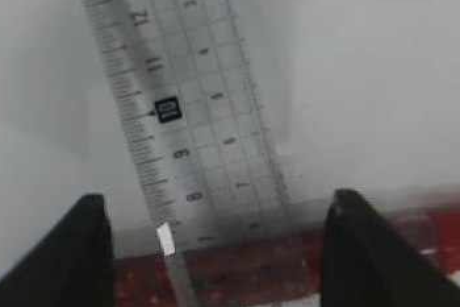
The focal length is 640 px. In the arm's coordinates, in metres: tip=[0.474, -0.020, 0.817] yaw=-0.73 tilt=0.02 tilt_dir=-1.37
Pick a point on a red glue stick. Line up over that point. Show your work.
Red glue stick: at (455, 232)
Going straight down, the gripper lands at: (210, 147)
Error right in the picture: about 0.055 m
Error up in the picture: about -0.019 m
Picture right, in the arm's axes = (cos(yaw), sin(yaw)) = (cos(-0.73), sin(-0.73)) = (0.745, -0.667)
Picture up, in the arm's axes = (-sin(yaw), cos(yaw)) = (0.667, 0.745)
Move = error right * picture right + error up * picture up = 0.055 * (0.745, -0.667) + (-0.019) * (0.667, 0.745) = (0.028, -0.051) m
Goal = tip + move = (0.474, -0.020) + (0.028, -0.051) = (0.502, -0.071) m
Distance to move = sqrt(0.028^2 + (-0.051)^2) = 0.058 m
Lined up before moving (within 0.02 m)? 0.058 >= 0.02, so no
